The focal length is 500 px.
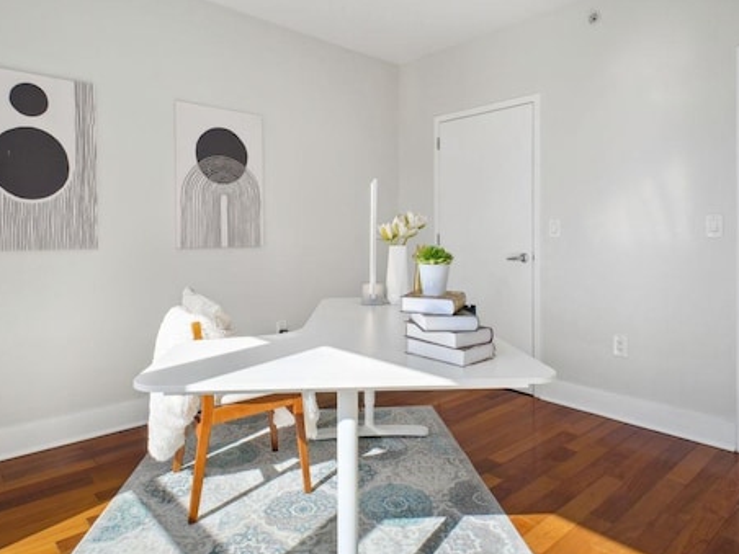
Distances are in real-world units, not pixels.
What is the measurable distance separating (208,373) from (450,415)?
7.16 feet

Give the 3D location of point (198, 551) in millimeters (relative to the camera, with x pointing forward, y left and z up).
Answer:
(1677, 573, -916)

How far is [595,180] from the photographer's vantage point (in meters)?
3.10

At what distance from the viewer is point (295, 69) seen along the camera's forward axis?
11.5 feet

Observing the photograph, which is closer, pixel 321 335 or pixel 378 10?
pixel 321 335

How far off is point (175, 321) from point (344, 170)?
2.26 metres

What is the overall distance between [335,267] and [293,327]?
579 millimetres

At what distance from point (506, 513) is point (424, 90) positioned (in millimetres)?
3202

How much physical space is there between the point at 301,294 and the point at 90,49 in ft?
6.42

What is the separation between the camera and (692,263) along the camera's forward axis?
9.01 ft

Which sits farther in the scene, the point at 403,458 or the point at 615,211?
the point at 615,211

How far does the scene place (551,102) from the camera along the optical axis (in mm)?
3274

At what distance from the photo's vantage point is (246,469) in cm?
226

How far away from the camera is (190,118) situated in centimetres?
296

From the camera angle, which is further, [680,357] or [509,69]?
[509,69]

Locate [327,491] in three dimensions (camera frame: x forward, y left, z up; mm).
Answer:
(2069, 174, -876)

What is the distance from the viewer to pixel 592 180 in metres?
3.11

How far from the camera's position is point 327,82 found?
3.70 meters

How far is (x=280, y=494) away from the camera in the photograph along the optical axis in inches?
80.5

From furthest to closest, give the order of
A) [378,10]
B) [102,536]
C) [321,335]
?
[378,10]
[102,536]
[321,335]

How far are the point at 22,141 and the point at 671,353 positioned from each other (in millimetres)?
3595

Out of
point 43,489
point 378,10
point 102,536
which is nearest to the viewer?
point 102,536

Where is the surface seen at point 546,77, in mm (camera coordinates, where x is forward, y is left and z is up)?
(3288, -1162, 1314)
